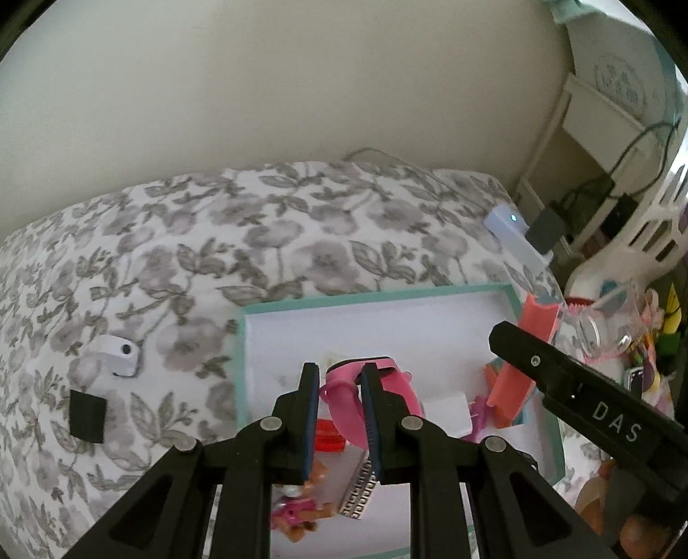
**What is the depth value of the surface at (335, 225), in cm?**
34.2 cm

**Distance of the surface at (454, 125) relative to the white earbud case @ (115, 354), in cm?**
58.5 cm

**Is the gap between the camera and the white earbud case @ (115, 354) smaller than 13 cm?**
no

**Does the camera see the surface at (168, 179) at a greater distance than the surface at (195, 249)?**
yes

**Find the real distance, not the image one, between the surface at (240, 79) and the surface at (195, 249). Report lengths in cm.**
26.9 cm

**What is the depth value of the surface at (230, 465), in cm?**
5.7 cm

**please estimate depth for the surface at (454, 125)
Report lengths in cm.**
41.6 cm

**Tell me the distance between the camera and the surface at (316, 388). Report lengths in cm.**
10.3 cm

